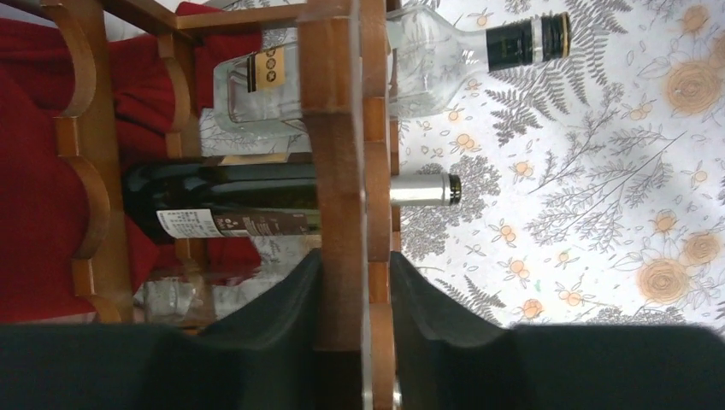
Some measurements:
**Between saying the wine bottle near (192, 198) is on the photo's right and saying it is on the photo's left, which is accurate, the first or the second?
a) the first
b) the second**
b) the second

**If you're looking at the black cap near (555, 23) in the image and want to look at the wine bottle near (192, 198) next, which way do you shift your gaze, right or left?
a) right
b) left**
b) left

**If the camera panned left, would the black cap near (555, 23)'s distance from the centre of the view grow?
a) yes
b) no**
a) yes

**If you rotated this photo by 180 degrees, would the wine bottle near (192, 198) be the lower of the two, compared with the black cap near (555, 23)?
a) no
b) yes**
a) no

